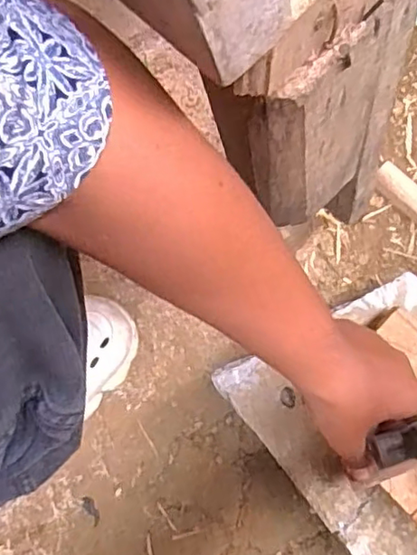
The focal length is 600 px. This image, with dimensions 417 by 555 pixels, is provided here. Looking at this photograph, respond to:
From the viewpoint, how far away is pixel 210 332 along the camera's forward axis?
640 millimetres

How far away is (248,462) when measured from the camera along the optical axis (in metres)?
0.61

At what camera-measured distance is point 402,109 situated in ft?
2.19

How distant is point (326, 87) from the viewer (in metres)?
0.31

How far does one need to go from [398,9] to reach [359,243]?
0.35 metres

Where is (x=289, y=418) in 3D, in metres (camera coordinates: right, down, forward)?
(0.073, 0.127, 0.538)

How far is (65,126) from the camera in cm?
19.5

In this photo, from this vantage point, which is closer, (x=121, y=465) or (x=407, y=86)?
(x=121, y=465)

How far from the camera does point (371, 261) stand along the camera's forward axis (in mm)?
634

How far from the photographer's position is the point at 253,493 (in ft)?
1.98

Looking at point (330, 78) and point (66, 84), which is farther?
point (330, 78)

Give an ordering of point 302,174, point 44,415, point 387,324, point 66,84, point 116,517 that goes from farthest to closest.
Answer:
point 116,517 > point 387,324 > point 302,174 > point 44,415 > point 66,84

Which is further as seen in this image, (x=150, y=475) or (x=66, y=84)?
(x=150, y=475)

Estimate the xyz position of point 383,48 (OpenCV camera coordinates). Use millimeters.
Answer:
(98, -129, 330)

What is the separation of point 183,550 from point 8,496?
0.18 m

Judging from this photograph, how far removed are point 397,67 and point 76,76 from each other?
0.801ft

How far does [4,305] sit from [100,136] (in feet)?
0.28

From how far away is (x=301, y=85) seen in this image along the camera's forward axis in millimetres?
290

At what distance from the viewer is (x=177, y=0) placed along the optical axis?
0.639 feet

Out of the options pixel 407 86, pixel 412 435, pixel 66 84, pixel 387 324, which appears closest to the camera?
pixel 66 84

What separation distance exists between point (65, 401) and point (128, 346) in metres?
0.32

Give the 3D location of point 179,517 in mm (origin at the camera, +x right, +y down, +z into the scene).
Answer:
(-28, 238, 605)

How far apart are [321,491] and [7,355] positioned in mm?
348
